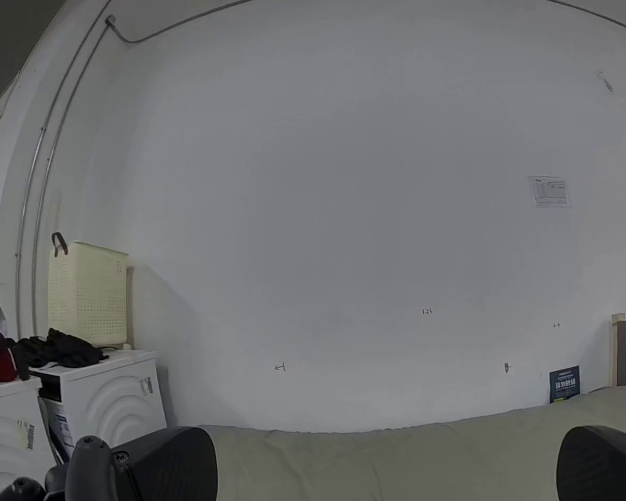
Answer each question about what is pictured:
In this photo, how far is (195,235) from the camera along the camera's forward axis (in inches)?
57.43

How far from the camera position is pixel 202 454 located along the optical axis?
0.076 metres

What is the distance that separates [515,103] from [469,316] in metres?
1.149

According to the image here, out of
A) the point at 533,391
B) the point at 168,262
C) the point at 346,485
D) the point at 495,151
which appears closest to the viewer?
the point at 346,485

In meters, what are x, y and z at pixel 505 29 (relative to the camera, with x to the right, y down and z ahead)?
(1.091, -1.473, 1.320)

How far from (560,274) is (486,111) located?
0.893 m

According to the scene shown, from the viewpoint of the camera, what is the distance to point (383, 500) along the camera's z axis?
1.846ft

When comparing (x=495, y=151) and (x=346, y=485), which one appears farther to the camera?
(x=495, y=151)

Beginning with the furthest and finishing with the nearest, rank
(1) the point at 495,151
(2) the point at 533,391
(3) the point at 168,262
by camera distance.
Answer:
1. (3) the point at 168,262
2. (1) the point at 495,151
3. (2) the point at 533,391

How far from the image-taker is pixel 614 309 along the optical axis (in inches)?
35.68

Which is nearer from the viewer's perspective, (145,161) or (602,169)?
(602,169)

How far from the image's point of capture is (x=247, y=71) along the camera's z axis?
1595mm

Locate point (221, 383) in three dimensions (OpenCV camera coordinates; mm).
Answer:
(-452, 596, 1295)

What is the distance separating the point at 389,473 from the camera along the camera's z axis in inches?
27.16

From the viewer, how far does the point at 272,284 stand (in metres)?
1.319

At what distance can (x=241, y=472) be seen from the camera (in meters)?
0.775

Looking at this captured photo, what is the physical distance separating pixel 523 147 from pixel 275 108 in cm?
127.0

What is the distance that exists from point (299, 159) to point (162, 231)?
0.807 m

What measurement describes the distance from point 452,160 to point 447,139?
0.372 feet

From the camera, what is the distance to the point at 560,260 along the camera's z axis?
103.9cm

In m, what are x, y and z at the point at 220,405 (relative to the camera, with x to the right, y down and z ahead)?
(-0.468, 0.701, 1.275)

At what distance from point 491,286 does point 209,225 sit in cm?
132.9

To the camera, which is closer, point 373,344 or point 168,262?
point 373,344
